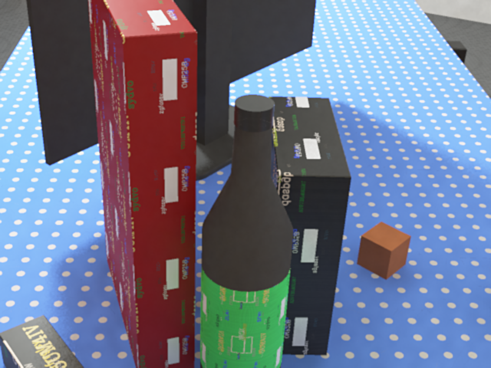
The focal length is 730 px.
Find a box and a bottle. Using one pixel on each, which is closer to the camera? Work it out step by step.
Box: at (311, 213), depth ≈ 64.6 cm
Bottle: at (246, 252), depth ≈ 56.9 cm
Comparison: 56.9 < 64.6
Closer: bottle
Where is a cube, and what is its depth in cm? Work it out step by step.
Pixel: (383, 250)
Edges: (361, 239), (405, 261)
Apparent size = √((405 − 361)² + (261 − 239)²) = 49 px
True size ≈ 6.1 cm
Distance from the camera = focal length × true size / apparent size = 730 × 6.1 / 49 = 90.9 cm
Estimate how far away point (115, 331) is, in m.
0.756
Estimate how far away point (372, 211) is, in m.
0.969
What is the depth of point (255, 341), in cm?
61.9
